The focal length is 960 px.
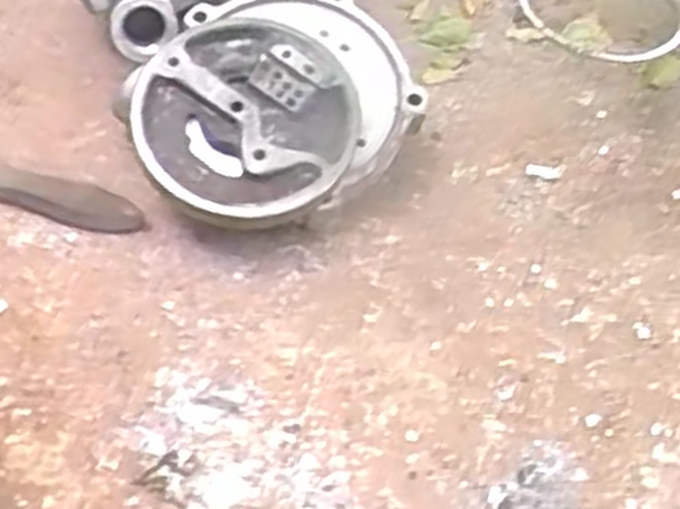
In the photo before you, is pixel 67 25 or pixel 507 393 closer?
pixel 507 393

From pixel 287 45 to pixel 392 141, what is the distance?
98 millimetres

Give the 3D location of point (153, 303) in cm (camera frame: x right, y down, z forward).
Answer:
(-12.3, 3.2, 63.2)

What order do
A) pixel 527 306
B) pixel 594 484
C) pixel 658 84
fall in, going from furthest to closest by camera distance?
1. pixel 658 84
2. pixel 527 306
3. pixel 594 484

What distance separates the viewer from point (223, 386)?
591 millimetres

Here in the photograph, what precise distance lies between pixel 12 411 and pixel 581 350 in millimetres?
359

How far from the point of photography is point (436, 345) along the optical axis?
0.622m

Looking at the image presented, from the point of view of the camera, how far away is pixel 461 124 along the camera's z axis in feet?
2.463

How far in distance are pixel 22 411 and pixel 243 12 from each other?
1.035ft

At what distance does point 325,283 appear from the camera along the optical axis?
25.62 inches

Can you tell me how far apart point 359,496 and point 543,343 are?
16.3cm

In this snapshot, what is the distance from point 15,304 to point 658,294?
43.0cm

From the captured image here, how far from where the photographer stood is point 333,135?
2.074ft

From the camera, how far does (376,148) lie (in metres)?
0.664

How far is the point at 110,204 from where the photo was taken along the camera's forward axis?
2.167 feet

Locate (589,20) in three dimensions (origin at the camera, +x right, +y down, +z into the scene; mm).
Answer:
(216, -203, 828)

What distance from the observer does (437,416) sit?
23.35 inches

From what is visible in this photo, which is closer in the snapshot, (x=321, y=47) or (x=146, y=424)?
(x=146, y=424)

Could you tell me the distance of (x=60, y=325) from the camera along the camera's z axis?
2.013 ft

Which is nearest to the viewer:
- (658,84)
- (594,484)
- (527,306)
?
(594,484)

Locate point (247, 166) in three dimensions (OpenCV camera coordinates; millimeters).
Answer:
(-61, -58, 628)

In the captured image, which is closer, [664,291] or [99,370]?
[99,370]

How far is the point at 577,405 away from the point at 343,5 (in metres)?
0.323
